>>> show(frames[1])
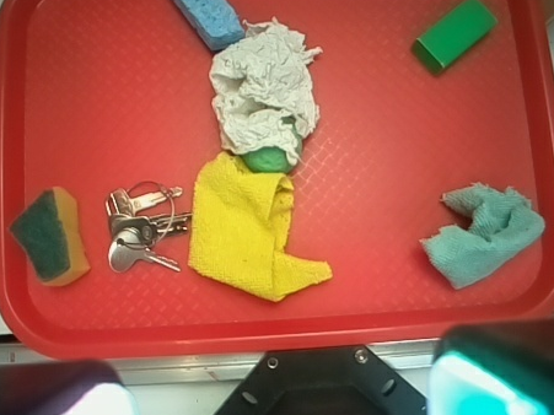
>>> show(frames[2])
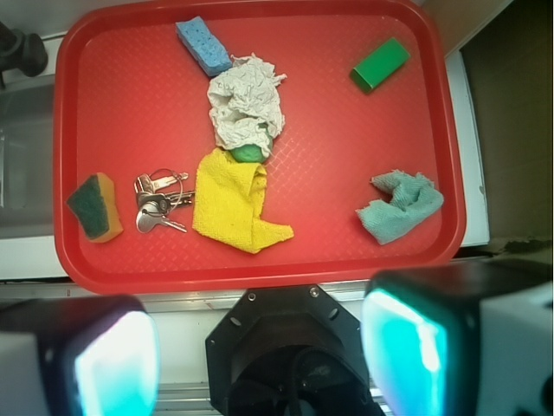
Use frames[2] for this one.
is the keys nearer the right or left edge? left
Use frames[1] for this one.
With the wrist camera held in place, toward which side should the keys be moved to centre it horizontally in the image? right
